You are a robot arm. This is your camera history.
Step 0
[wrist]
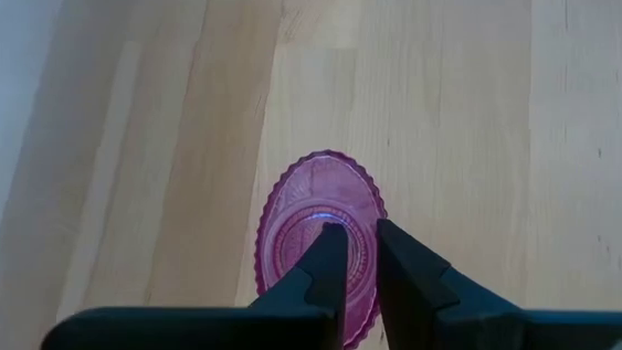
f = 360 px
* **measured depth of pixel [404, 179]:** 17.6 cm.
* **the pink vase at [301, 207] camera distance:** 10.4 cm.
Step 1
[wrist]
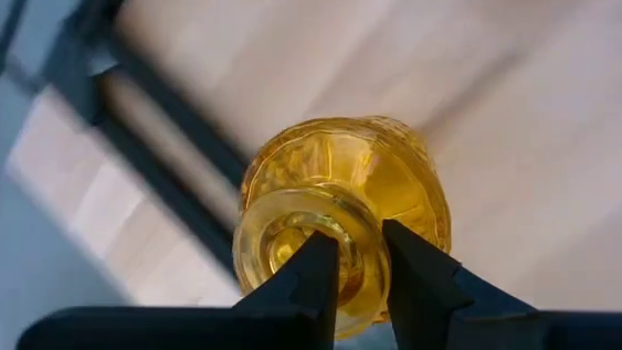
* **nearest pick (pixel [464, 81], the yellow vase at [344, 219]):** The yellow vase at [344, 219].
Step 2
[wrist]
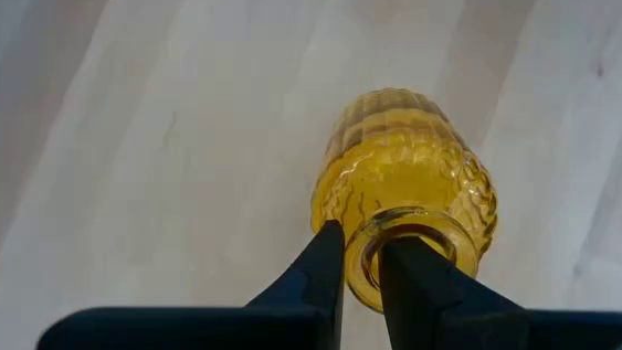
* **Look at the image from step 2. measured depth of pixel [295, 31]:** 25.1 cm.
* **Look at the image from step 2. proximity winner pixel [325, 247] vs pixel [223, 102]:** Pixel [325, 247].
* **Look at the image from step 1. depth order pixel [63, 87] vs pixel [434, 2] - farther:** Pixel [63, 87].
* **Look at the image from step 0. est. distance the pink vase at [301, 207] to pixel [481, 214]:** 10.7 cm.
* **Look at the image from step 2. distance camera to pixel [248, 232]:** 24.7 cm.
